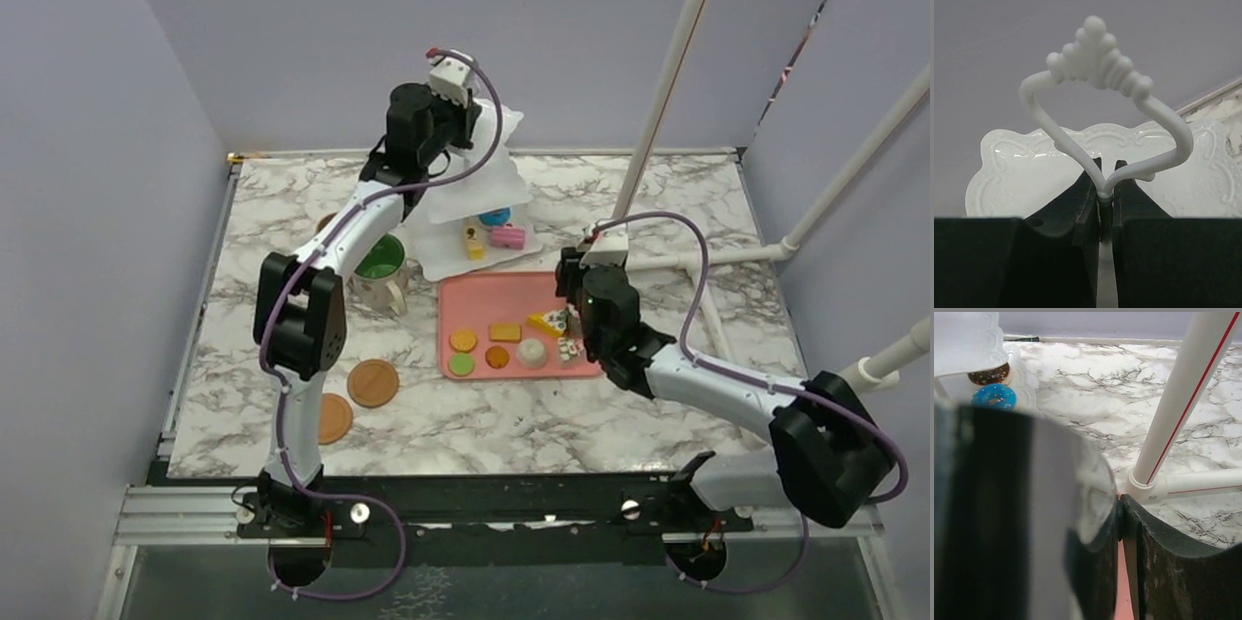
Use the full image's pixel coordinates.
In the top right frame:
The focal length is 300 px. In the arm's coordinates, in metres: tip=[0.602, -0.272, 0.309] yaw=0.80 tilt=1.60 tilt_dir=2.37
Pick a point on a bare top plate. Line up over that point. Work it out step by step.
Bare top plate: at (1006, 170)
Going straight down, the gripper lands at: (1116, 298)
Gap right in the picture ≈ -0.059 m
Gap up in the picture ≈ 0.011 m
Picture right, in the arm's axes = (cos(yaw), sin(yaw)) = (cos(0.80), sin(0.80)) = (0.697, 0.717)
Picture up, in the arm's axes = (-sin(yaw), cos(yaw)) = (-0.717, 0.697)
Move = gap right × picture right + gap up × picture up = -0.059 × (0.697, 0.717) + 0.011 × (-0.717, 0.697) = (-0.049, -0.035) m
Goal = tip + move = (0.602, -0.272) + (-0.049, -0.035) = (0.553, -0.307) m
Distance to move = √((-0.049)² + (-0.035)²) = 0.060 m
Lined up before the move (within 0.02 m)? 0.060 ≥ 0.02, so no
